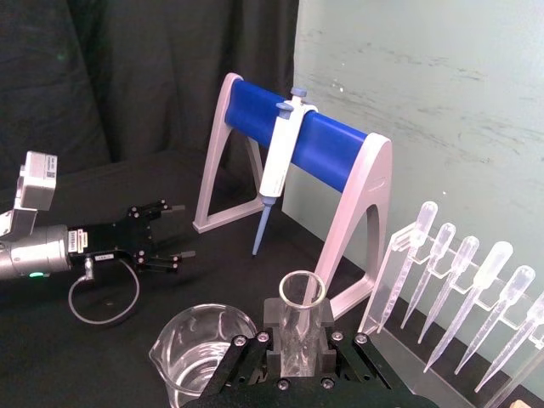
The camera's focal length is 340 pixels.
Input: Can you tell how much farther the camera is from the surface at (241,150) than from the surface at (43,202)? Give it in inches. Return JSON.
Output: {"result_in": 26.8}
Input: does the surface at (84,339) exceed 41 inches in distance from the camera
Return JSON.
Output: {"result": false}
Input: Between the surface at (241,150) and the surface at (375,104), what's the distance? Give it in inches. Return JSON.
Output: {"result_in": 15.7}
